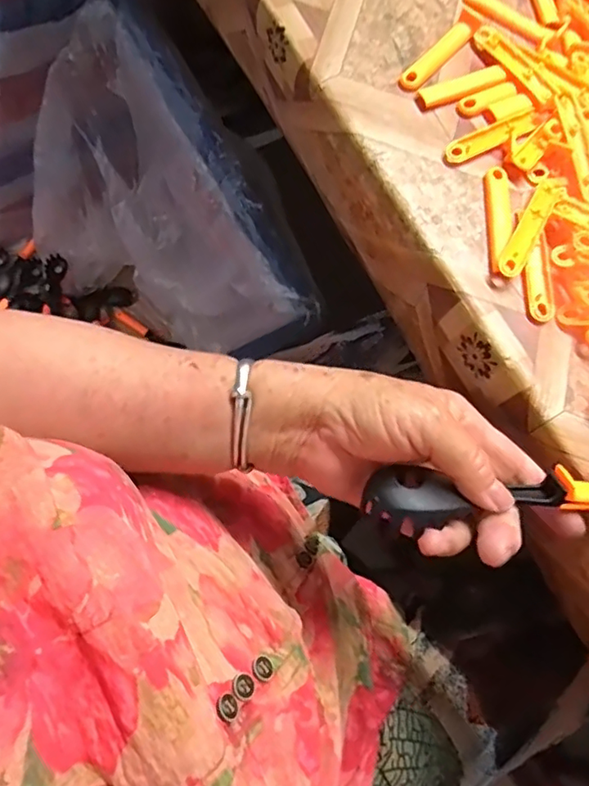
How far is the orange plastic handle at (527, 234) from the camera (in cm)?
33.4
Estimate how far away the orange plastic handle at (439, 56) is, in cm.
37.2
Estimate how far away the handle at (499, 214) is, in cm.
33.8
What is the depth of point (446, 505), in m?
0.260
